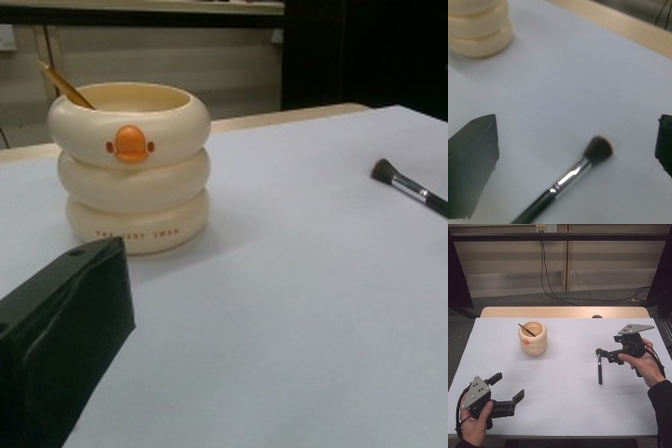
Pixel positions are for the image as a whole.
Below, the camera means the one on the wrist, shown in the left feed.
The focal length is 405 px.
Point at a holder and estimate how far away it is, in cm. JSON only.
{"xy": [131, 169], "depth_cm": 24.5}
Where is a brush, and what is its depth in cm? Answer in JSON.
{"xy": [435, 200], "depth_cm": 37.9}
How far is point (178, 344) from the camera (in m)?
0.217
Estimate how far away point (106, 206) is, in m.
0.255
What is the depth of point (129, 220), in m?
0.261
